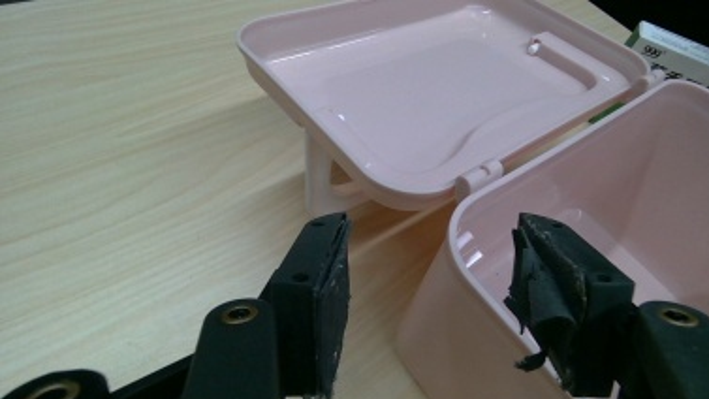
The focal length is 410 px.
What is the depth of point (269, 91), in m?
0.21
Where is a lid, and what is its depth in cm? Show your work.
Position in the image: (427, 85)
Opposite edges: (281, 104), (608, 104)
Span in pixels = 608 − 281 = 327 px
Physical span ≈ 18.3 cm
Depth = focal length × physical span / span in pixels = 410 × 18.3 / 327 = 22.9 cm
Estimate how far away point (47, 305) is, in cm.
22.1
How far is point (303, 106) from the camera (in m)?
0.19
